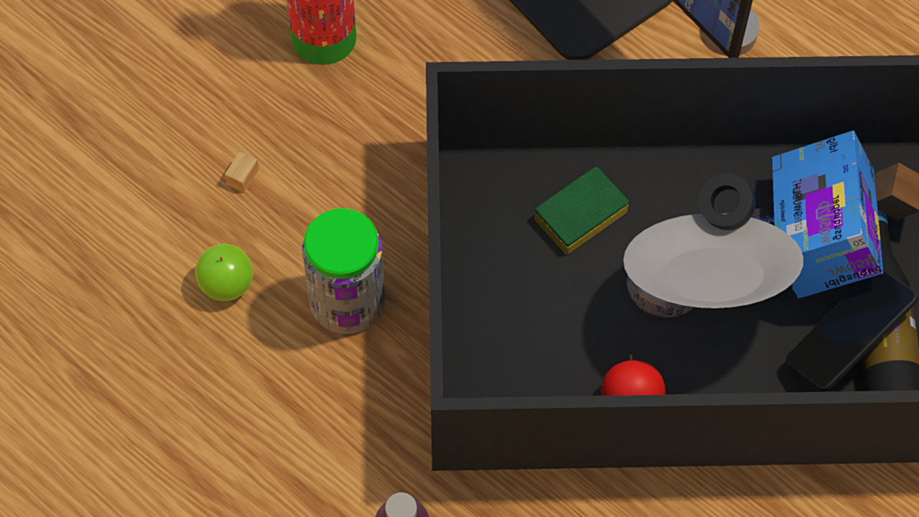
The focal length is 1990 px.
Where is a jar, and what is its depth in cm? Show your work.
Position in the image: (344, 271)
Edge pixels: (305, 273), (382, 267)
Apparent size = √((382 − 305)² + (273 − 267)²) = 77 px
Actual size ≈ 8.0 cm
Depth = focal length × actual size ÷ apparent size = 1990 × 8.0 ÷ 77 = 206.8 cm
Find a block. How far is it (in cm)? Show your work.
Position in the image: (241, 171)
Edge pixels: (232, 187), (251, 156)
Apparent size = √((251 − 232)² + (187 − 156)²) = 36 px
Actual size ≈ 4.0 cm
Depth = focal length × actual size ÷ apparent size = 1990 × 4.0 ÷ 36 = 221.1 cm
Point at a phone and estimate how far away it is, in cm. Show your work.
Position in the image: (851, 329)
Edge pixels: (803, 377), (899, 281)
Apparent size = √((899 − 803)² + (377 − 281)²) = 136 px
Actual size ≈ 14.4 cm
Depth = focal length × actual size ÷ apparent size = 1990 × 14.4 ÷ 136 = 210.7 cm
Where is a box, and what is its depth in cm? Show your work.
Position in the image: (828, 212)
Edge pixels: (776, 227), (876, 201)
Apparent size = √((876 − 776)² + (227 − 201)²) = 103 px
Actual size ≈ 11.4 cm
Depth = focal length × actual size ÷ apparent size = 1990 × 11.4 ÷ 103 = 220.3 cm
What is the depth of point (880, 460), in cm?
210.2
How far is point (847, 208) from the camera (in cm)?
209.3
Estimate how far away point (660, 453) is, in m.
2.069
